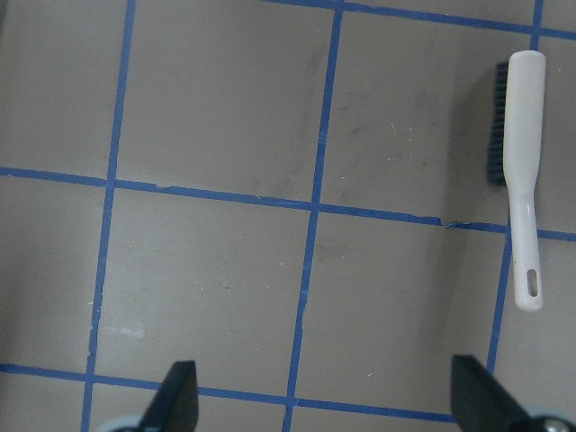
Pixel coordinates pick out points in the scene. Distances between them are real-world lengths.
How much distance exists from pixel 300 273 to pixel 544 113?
0.346m

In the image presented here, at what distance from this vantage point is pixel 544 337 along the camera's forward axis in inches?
19.97

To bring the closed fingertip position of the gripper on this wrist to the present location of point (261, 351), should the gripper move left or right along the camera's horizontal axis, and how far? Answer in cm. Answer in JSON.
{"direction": "left", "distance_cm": 4.6}

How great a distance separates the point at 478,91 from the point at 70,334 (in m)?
0.567

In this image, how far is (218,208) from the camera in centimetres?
49.8

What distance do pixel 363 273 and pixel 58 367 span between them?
387mm

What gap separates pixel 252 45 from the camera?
489mm

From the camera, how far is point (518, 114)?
44.3 cm

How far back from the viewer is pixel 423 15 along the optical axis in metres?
0.486

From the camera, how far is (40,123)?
491 millimetres

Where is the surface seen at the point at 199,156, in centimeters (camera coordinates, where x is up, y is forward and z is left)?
(7.3, 49.5, 10.6)

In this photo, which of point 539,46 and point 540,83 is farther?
point 539,46

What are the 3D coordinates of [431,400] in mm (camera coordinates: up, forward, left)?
(-224, 510, -174)

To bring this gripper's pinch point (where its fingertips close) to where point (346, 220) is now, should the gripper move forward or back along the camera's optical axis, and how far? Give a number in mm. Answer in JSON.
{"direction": "forward", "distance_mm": 339}

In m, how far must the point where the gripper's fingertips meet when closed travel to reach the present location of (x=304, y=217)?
0.344

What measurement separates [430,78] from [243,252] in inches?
11.89

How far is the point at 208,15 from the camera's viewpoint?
487 mm

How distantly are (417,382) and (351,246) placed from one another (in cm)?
18.7

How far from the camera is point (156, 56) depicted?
0.488 m

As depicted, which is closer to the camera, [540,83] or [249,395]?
[540,83]

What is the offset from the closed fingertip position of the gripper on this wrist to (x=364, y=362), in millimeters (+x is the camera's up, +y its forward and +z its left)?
(-118, 347, -79)

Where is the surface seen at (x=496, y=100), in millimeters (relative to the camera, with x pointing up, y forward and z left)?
(138, 491, -244)

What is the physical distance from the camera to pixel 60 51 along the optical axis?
0.487 metres

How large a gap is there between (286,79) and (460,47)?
0.680 feet
